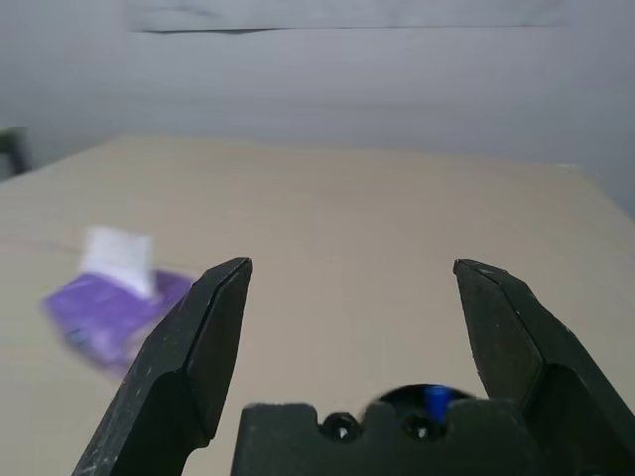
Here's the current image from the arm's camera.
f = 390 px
How far is the point at x=327, y=411 from me, looking through this camera? 12.5 inches
the depth at the point at x=194, y=60? 54.1 inches
whats closer to the camera the point at x=112, y=319 or the point at x=124, y=101 The point at x=112, y=319
Depth comparison between the point at x=67, y=267 and the point at x=104, y=410: which is farther? The point at x=67, y=267
What is the distance between the camera and the point at x=581, y=32? 41.9 inches
If you stretched a string from the point at x=194, y=60 straight to the point at x=104, y=410, how long would it be? 52.1 inches
